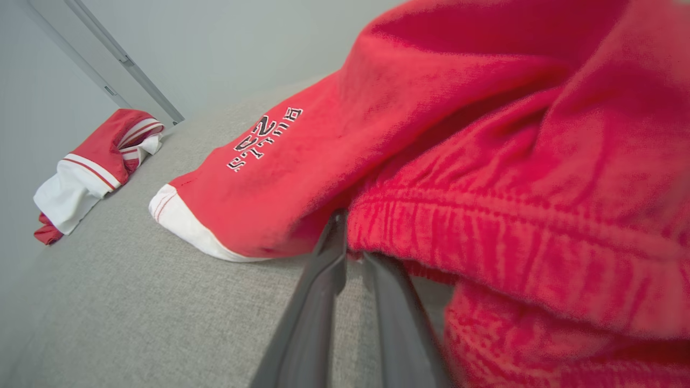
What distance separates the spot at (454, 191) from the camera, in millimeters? It's roughly 70 mm from the lens.
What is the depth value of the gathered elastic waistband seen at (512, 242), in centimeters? Its depth is about 6.0 cm.
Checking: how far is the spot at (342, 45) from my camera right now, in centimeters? 61.7 cm.
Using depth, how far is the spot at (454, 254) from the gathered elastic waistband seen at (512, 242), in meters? Looks like 0.013 m.
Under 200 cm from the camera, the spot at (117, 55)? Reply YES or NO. YES
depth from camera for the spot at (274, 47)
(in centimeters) Approximately 67.6 cm.
